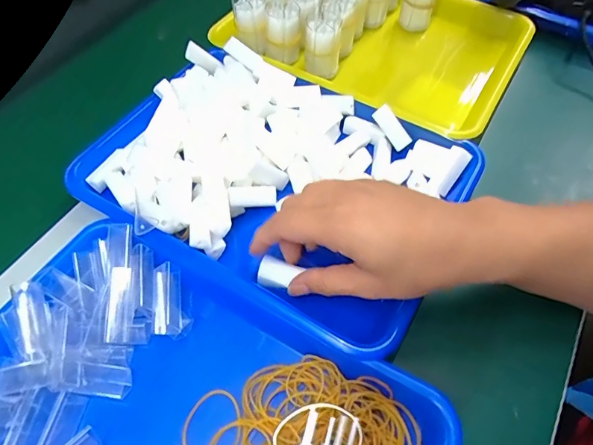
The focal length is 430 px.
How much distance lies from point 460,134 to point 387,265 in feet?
0.652

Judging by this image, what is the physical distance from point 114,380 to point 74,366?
1.16 inches

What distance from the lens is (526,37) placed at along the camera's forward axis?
532 mm

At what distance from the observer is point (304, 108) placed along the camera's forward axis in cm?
44.5

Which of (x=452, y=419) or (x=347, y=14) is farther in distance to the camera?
(x=347, y=14)

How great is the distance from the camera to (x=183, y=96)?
43.2 centimetres

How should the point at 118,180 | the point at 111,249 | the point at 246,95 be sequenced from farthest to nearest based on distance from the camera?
the point at 246,95
the point at 118,180
the point at 111,249

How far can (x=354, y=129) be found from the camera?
434 millimetres

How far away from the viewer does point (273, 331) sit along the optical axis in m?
0.330

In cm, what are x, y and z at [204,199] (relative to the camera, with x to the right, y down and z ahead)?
(-7.8, -1.9, 36.4)

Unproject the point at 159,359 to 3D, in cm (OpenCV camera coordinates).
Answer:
(-10.6, 10.6, 32.9)

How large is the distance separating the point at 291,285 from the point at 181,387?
11.4 centimetres

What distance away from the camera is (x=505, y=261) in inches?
10.95

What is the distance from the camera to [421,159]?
1.358 ft

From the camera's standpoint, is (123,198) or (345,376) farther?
(123,198)

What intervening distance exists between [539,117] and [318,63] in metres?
0.288

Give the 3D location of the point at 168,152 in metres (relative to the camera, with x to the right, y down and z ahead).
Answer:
(-0.118, -0.065, 0.395)

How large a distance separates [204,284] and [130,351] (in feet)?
0.243

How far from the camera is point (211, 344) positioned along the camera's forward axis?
0.337 m

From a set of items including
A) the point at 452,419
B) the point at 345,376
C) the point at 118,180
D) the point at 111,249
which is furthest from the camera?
the point at 118,180

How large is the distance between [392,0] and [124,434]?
1.823ft

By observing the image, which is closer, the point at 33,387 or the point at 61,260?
the point at 33,387

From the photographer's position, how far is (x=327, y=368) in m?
0.312
